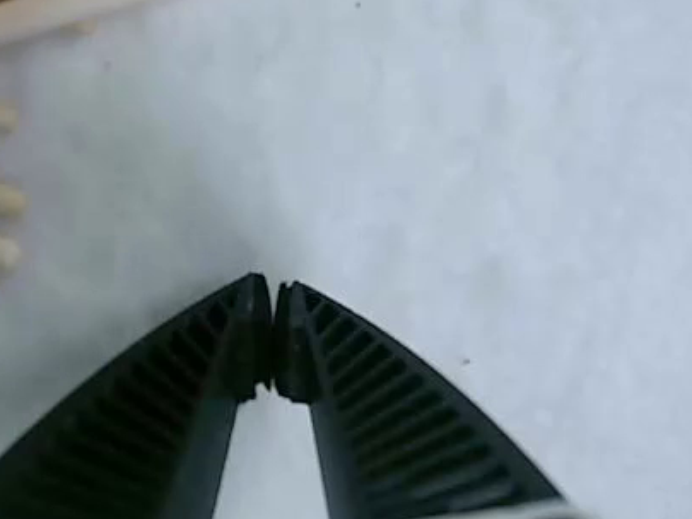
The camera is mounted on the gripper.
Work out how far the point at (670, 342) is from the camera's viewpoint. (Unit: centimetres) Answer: about 17.7cm
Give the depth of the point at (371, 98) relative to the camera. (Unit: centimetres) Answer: about 14.8cm
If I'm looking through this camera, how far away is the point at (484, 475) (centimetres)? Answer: about 8.9cm
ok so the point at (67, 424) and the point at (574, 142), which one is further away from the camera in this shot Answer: the point at (574, 142)
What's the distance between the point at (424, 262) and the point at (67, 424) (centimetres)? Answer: about 8.2cm
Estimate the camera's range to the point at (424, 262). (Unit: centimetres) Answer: about 15.8cm
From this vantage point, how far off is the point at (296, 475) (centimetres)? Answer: about 15.6cm
